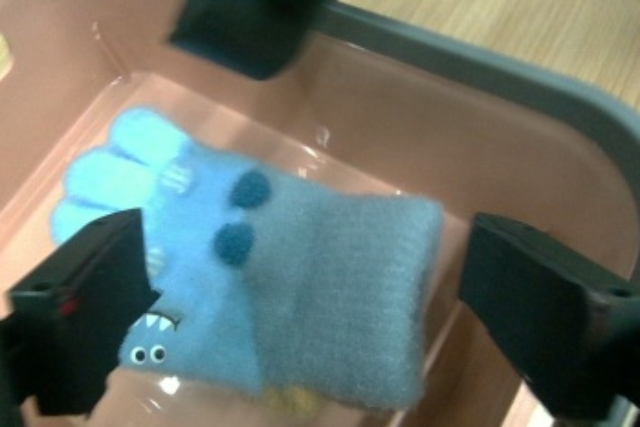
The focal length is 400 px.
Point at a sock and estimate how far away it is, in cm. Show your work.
Position in the image: (290, 262)
Edge pixels: (212, 381), (279, 172)
Apparent span = √((279 − 212)² + (381 − 172)²) = 219 px
Physical span ≈ 6.9 cm
Distance = focal length × physical span / apparent span = 400 × 6.9 / 219 = 12.6 cm
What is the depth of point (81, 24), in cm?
21.6
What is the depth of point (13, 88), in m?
0.208
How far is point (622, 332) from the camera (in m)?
0.060
